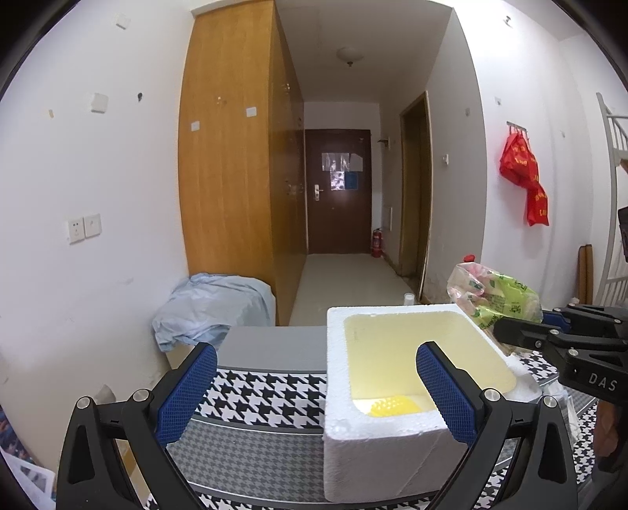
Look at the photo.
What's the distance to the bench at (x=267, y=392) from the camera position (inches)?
13.7in
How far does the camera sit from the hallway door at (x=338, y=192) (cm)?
366.9cm
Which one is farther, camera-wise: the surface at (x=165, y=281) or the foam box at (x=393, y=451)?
the surface at (x=165, y=281)
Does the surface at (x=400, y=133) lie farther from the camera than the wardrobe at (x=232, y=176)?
yes
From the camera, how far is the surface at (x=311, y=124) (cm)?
332.1cm
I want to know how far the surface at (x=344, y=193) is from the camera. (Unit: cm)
367.6cm
